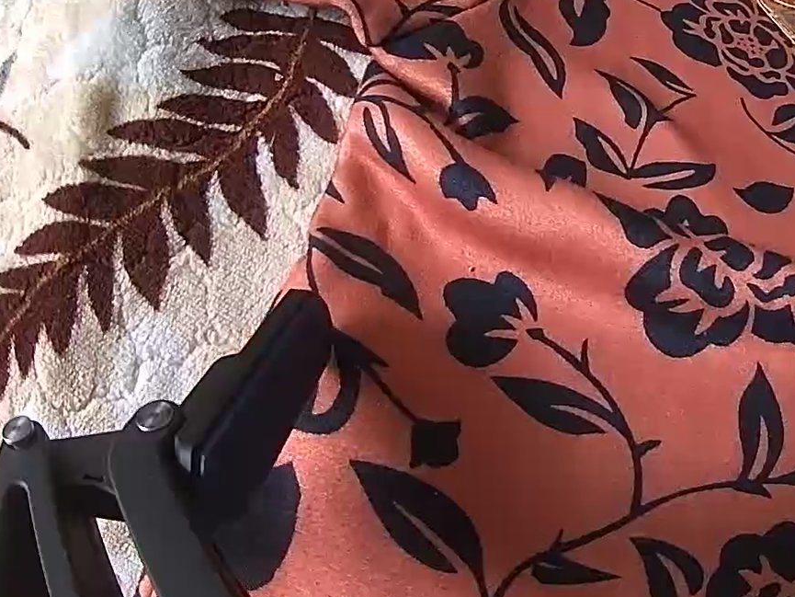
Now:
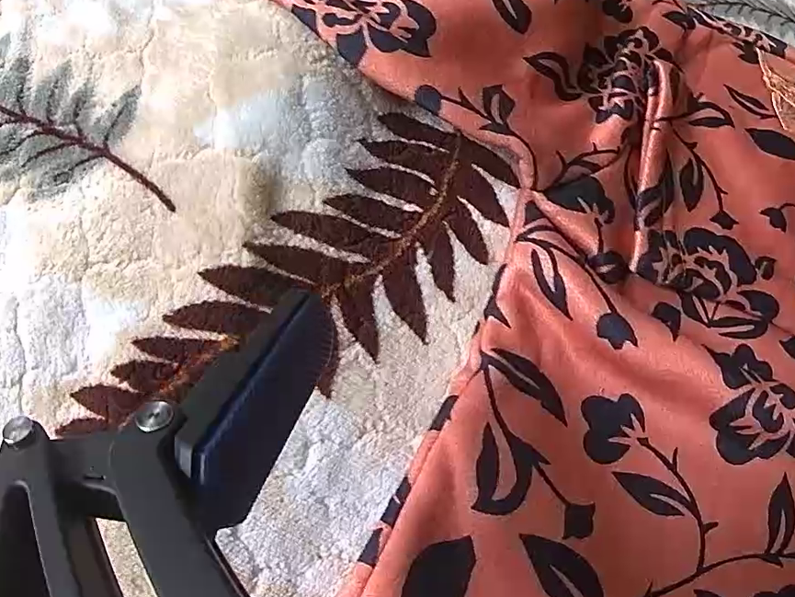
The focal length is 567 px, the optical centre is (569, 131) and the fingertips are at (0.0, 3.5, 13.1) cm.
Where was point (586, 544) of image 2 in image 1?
[447, 474]
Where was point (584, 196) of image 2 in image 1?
[435, 41]
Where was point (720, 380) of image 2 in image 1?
[621, 237]
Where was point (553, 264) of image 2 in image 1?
[385, 118]
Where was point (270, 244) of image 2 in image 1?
[104, 157]
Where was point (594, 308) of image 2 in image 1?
[434, 161]
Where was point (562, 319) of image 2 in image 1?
[408, 185]
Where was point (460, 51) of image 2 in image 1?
out of view
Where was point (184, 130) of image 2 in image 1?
[39, 73]
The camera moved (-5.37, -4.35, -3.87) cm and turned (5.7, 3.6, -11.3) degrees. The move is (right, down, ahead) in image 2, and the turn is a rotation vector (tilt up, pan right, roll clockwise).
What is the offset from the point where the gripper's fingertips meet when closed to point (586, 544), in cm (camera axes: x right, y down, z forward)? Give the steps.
In image 1: (447, 474)
Lens distortion: too large to triangulate
Depth ≈ 13.7 cm
Right of the camera ≈ 0.5 cm
Down from the camera ≈ 12.4 cm
From the fingertips = (right, down, depth) - fingertips = (0.5, 12.4, 13.7) - (0.0, 3.5, 13.1) = (0.5, 8.9, 0.6) cm
Between the fingers? no
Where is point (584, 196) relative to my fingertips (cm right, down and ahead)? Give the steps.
In image 1: (435, 41)
Lens distortion: small
Without the rotation = (435, 41) rotated by (-5.7, -3.6, 11.3) degrees = (414, 69)
Parallax in x = 414 - 584 = -170 px
Pixels from centre = 414 - 569 = -155 px
Depth = (focal length · move right - pixels from centre · move ahead) / parallax = (567 · (-5.37) - (-155) · (-3.87)) / (-170) = (-3044.79 - 599.85) / (-170) = -3644.64 / (-170) = 21.4 cm
Right of the camera = (x - centre x) · depth / focal length = (584 - 569) · 21.4 / 567 = 0.6 cm
Down from the camera = (y - centre y) · depth / focal length = (196 - 131) · 21.4 / 567 = 2.5 cm
From the fingertips = (right, down, depth) - fingertips = (0.6, 2.5, 21.4) - (0.0, 3.5, 13.1) = (0.6, -1.0, 8.3) cm
Between the fingers? no
